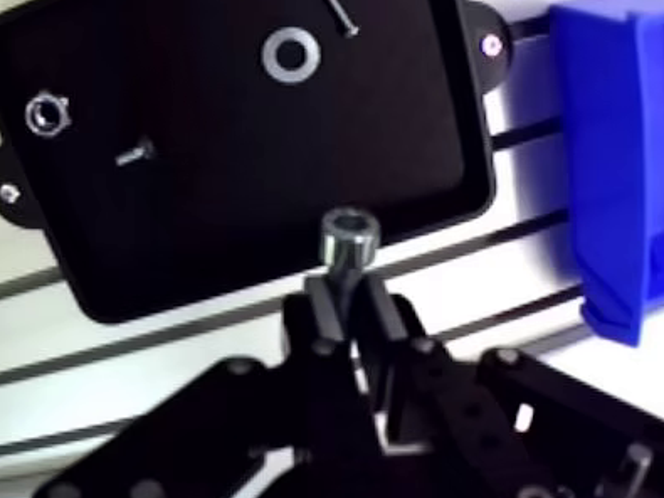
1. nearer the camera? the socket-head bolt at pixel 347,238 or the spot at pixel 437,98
socket-head bolt at pixel 347,238
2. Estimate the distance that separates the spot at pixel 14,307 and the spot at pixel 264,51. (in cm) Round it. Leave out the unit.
18
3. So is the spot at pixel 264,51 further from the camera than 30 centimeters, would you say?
No
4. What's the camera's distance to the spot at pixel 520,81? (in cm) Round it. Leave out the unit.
29
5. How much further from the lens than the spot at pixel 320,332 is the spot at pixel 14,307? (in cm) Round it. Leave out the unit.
15
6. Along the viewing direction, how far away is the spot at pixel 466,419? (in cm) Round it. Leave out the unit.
11
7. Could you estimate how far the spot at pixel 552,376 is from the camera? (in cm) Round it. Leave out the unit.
13
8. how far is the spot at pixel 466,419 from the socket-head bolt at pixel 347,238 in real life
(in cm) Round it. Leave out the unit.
7
